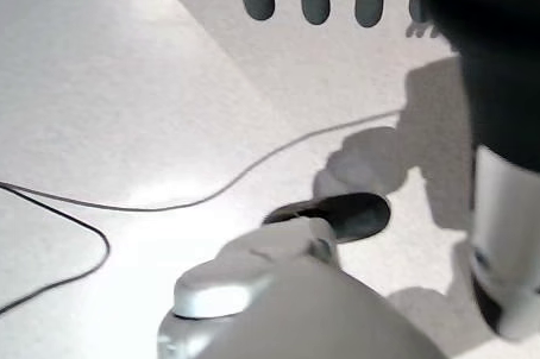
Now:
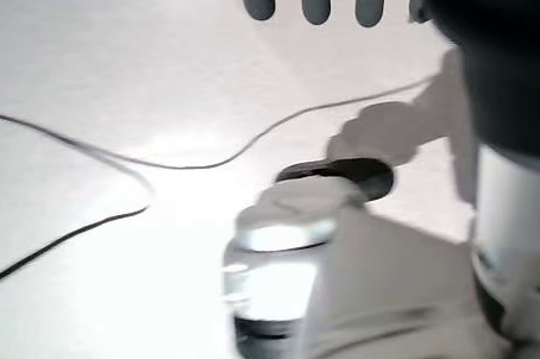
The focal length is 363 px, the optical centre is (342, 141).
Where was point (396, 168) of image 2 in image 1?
[390, 199]
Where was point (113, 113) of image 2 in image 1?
[91, 164]
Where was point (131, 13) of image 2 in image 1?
[108, 61]
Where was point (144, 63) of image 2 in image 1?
[122, 110]
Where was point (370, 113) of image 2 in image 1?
[357, 142]
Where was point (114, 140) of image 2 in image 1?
[92, 192]
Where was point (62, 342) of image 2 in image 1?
out of view
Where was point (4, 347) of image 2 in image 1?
out of view
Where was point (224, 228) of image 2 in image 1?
hidden
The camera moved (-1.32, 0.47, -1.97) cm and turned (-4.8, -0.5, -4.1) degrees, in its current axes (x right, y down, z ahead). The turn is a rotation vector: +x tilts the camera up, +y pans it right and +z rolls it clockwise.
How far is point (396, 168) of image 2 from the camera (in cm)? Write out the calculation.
Same point in image 1: (390, 199)
Lens distortion: small
Without the rotation = (390, 199) rotated by (4.8, 0.5, 4.1) degrees = (390, 172)
Parallax in x = 390 − 396 = -6 px, too small to triangulate
Depth by eye ≈ 56.4 cm
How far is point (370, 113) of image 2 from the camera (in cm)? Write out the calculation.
Same point in image 1: (357, 142)
Lens distortion: small
Without the rotation = (357, 142) rotated by (4.8, 0.5, 4.1) degrees = (361, 113)
Parallax in x = 361 − 370 = -9 px, too small to triangulate
Depth by eye ≈ 57.1 cm
